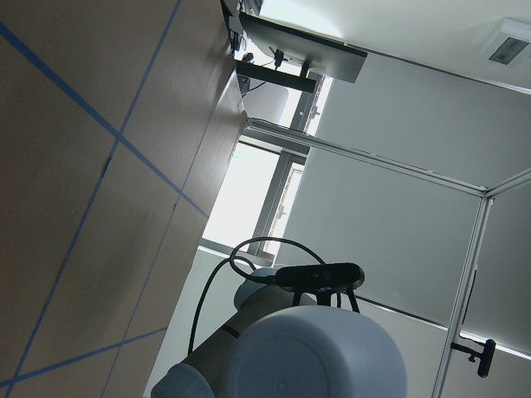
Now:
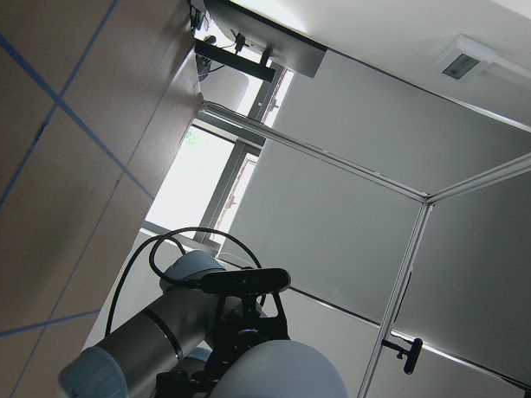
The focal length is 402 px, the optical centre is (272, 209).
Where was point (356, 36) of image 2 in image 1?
[393, 34]
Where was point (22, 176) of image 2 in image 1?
[93, 210]
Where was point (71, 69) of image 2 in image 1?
[128, 107]
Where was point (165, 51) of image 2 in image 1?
[209, 76]
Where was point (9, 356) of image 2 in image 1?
[91, 377]
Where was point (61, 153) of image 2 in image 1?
[125, 184]
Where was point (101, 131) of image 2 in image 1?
[158, 159]
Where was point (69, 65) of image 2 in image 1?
[126, 103]
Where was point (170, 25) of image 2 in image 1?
[212, 52]
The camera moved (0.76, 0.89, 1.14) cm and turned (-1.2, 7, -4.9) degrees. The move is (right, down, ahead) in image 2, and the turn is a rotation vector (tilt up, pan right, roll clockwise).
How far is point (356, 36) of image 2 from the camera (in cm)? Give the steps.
Same point in image 1: (393, 34)
Lens distortion: small
Corrected for the turn = (393, 34) rotated by (1.2, -7, 4.9) degrees = (356, 38)
Disparity in y = 38 - 36 = 2 px, too small to triangulate
Estimated depth ≈ 266.8 cm
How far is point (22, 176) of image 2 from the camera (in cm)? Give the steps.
Same point in image 1: (93, 210)
Lens distortion: small
Corrected for the turn = (93, 210) rotated by (1.2, -7, 4.9) degrees = (31, 183)
Disparity in x = 31 - 22 = 9 px, too small to triangulate
Estimated depth ≈ 60.1 cm
